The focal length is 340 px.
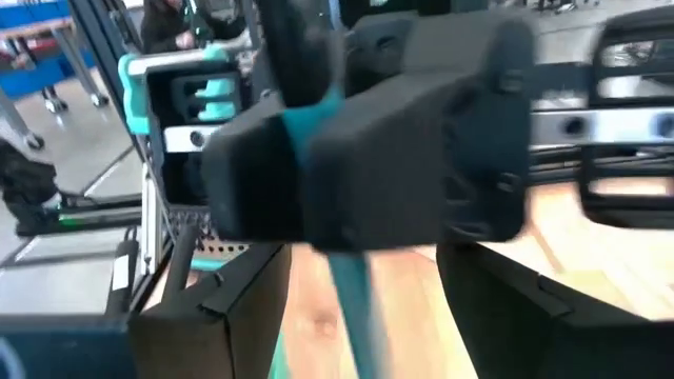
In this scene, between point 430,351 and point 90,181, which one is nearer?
point 430,351

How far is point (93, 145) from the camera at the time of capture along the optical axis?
10.187ft

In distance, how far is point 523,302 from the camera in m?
0.07

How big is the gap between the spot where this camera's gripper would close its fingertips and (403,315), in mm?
271

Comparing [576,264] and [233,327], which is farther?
[576,264]

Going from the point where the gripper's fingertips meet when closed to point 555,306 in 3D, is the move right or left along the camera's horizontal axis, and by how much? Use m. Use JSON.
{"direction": "right", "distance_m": 0.030}

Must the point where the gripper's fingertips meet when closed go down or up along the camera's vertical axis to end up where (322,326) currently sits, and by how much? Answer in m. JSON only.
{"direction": "down", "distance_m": 0.123}

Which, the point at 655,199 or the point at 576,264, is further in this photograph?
the point at 576,264

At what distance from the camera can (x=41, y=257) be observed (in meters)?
1.85

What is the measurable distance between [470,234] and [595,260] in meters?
0.39

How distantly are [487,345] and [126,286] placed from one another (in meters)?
0.32

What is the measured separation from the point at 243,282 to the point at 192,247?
297 millimetres

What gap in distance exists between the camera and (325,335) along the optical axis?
341 millimetres

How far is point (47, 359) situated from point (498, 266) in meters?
0.08

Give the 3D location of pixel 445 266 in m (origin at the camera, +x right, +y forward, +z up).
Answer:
(0.032, 0.100, -0.023)

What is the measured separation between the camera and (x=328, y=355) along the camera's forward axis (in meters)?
0.32

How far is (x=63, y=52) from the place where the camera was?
11.506 feet

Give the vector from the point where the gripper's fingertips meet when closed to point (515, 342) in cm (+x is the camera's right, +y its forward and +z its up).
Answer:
(2.6, -4.0, -1.3)

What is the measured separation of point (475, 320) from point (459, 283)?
0.01 meters

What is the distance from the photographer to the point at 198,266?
420 mm

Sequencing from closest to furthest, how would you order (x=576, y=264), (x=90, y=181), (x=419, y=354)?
(x=419, y=354), (x=576, y=264), (x=90, y=181)

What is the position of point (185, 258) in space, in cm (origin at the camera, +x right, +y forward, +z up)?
(-14.4, 32.7, -6.7)

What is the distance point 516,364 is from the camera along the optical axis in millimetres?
69

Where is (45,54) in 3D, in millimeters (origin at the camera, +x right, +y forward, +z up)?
(-2978, 3480, 1380)

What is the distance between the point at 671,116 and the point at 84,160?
3.54 metres

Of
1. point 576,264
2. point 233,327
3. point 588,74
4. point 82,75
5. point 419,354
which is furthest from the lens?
point 82,75

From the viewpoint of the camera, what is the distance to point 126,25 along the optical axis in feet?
1.31
